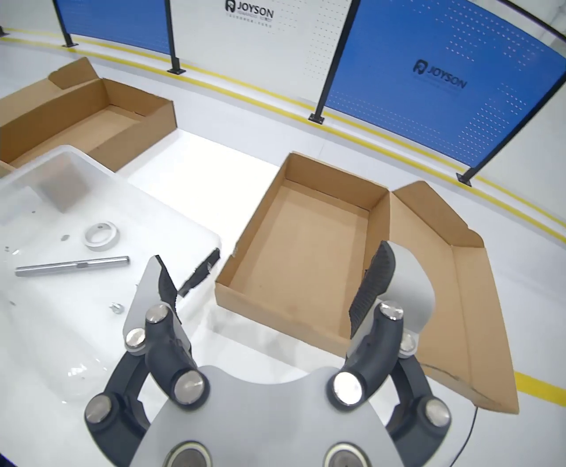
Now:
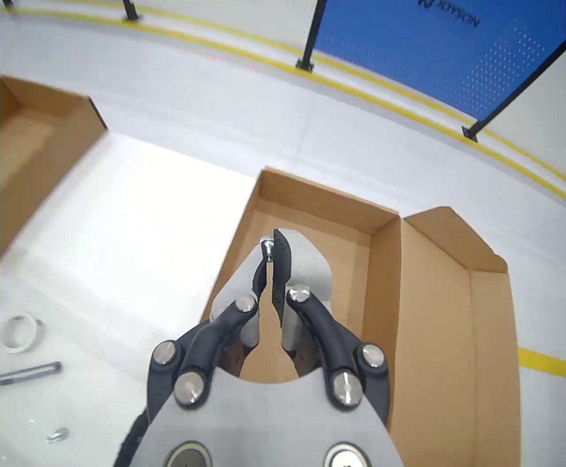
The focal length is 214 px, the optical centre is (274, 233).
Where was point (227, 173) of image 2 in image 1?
[261, 162]
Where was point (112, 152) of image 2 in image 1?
[180, 141]
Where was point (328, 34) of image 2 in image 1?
[337, 95]
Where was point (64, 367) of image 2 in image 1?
[131, 262]
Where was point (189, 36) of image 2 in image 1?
[225, 90]
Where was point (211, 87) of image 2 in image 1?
[239, 129]
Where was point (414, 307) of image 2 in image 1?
[402, 246]
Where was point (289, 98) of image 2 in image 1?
[303, 142]
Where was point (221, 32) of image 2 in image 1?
[251, 89]
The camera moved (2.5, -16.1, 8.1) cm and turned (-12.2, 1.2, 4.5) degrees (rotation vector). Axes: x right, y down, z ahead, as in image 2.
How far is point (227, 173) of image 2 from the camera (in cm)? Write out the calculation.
Same point in image 1: (261, 162)
Lens distortion: small
Corrected for the turn = (261, 162) rotated by (12.2, -1.2, -4.5) degrees = (247, 108)
Shift in y = 108 - 173 = -65 px
Pixels from centre = 108 - 233 = -125 px
Depth = (focal length * move down - pixels from centre * move ahead) / shift = (214 * (-16.1) - (-125) * 8.1) / (-65) = (-3445.4 - (-1012.5)) / (-65) = -2432.9 / (-65) = 37.4 cm
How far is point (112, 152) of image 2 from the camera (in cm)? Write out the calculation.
Same point in image 1: (180, 141)
Lens distortion: small
Corrected for the turn = (180, 141) rotated by (12.2, -1.2, -4.5) degrees = (153, 89)
Shift in y = 89 - 152 = -63 px
Pixels from centre = 89 - 233 = -144 px
Depth = (focal length * move down - pixels from centre * move ahead) / shift = (214 * (-16.1) - (-144) * 8.1) / (-63) = (-3445.4 - (-1166.4)) / (-63) = -2279 / (-63) = 36.2 cm
